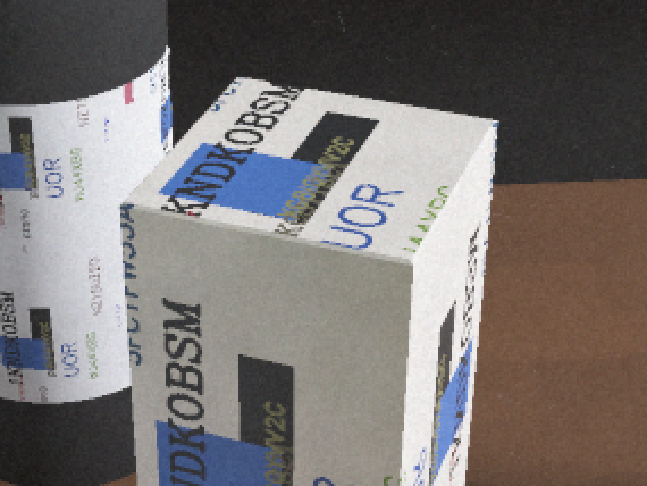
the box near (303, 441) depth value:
367mm
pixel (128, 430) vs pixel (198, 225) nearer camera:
Pixel (198, 225)
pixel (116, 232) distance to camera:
520mm
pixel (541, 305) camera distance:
673mm
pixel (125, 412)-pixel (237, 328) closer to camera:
Pixel (237, 328)
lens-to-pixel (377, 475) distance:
364mm
